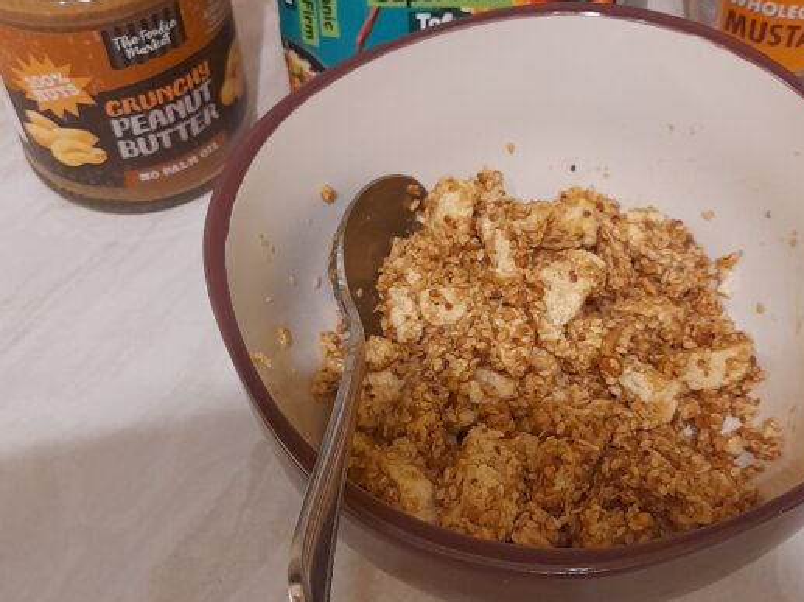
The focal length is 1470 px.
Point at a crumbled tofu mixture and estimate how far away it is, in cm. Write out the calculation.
Pixel: (557, 374)
Edge pixels: (327, 332), (779, 437)
Apparent size = √((779 - 327)² + (437 - 332)²) = 464 px
True size ≈ 14.6 cm
Depth = focal length × true size / apparent size = 1470 × 14.6 / 464 = 46.3 cm
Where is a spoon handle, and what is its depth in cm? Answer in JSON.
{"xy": [324, 504], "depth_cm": 35.9}
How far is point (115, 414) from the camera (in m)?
0.491
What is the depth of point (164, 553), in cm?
45.8
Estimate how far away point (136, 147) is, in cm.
50.3
